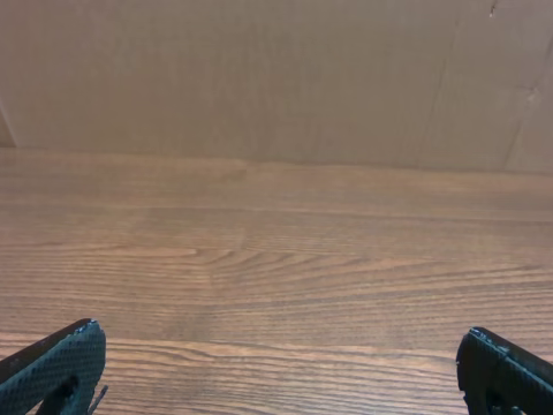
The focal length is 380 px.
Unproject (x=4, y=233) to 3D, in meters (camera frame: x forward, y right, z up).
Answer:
(0.413, -0.299, -0.028)

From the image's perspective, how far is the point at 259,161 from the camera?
0.604 metres

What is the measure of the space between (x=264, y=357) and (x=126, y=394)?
0.099 m

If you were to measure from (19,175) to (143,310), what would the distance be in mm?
352

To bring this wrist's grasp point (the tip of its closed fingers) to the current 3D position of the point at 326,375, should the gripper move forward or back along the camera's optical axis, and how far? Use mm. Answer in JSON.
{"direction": "forward", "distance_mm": 179}

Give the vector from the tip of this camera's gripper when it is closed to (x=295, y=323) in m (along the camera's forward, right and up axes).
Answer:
(0.222, 0.015, -0.064)

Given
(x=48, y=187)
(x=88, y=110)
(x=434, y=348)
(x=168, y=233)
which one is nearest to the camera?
(x=434, y=348)

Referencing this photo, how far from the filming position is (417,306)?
1.110 ft

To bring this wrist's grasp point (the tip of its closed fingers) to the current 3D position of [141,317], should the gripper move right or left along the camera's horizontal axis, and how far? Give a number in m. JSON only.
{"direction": "left", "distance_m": 0.115}

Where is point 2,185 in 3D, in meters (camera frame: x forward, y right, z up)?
(0.507, -0.368, 0.030)

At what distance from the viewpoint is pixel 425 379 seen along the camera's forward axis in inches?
10.77

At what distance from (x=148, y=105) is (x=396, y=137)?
0.386 meters

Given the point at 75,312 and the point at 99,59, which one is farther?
the point at 99,59

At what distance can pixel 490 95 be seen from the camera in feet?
1.791

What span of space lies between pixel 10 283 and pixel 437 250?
0.430 metres

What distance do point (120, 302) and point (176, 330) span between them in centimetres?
6.3

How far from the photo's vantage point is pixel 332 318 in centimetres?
32.2

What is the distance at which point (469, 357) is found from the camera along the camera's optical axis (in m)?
0.090

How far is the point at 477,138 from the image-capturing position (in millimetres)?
582

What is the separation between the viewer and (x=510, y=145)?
58.6cm

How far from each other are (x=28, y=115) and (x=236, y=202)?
0.372 meters

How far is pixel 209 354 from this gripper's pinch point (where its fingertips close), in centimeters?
21.4

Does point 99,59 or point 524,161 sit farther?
point 524,161

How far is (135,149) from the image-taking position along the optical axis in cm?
60.8

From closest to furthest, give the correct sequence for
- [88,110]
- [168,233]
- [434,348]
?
1. [434,348]
2. [168,233]
3. [88,110]

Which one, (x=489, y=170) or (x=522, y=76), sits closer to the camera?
(x=522, y=76)

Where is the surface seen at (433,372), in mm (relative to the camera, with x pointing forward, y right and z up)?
(279, 119, -125)
